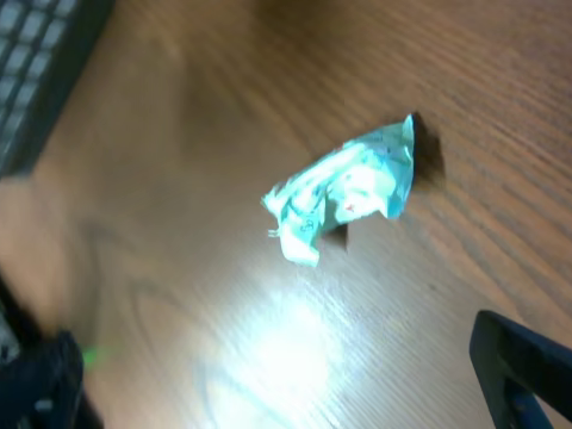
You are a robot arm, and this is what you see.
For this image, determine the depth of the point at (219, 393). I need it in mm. ~352 millimeters.
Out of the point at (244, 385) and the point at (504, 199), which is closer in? The point at (504, 199).
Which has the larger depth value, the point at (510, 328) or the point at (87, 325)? The point at (87, 325).
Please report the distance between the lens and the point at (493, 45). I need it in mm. ~254 millimeters.
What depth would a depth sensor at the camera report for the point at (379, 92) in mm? ~286 millimeters.
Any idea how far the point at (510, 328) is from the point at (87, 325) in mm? ~460 millimeters.
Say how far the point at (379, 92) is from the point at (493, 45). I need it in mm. ~75 millimeters.
